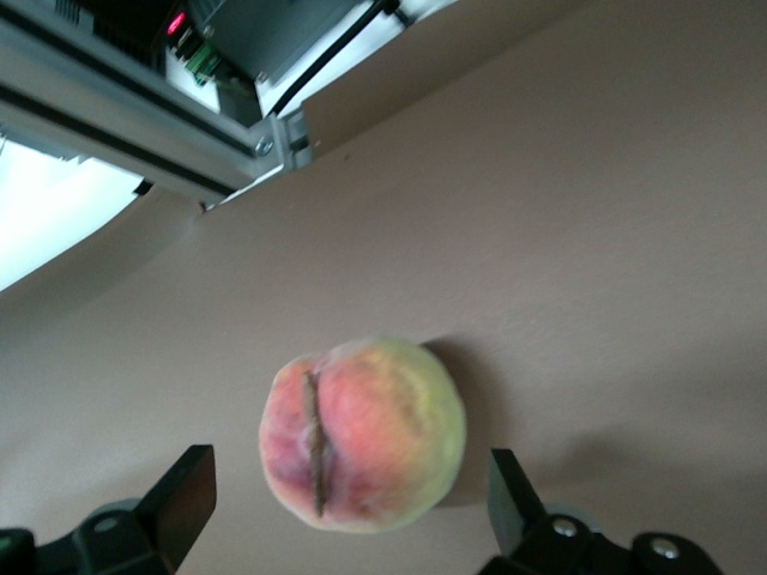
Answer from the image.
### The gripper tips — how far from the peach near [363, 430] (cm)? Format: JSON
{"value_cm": 1.1}

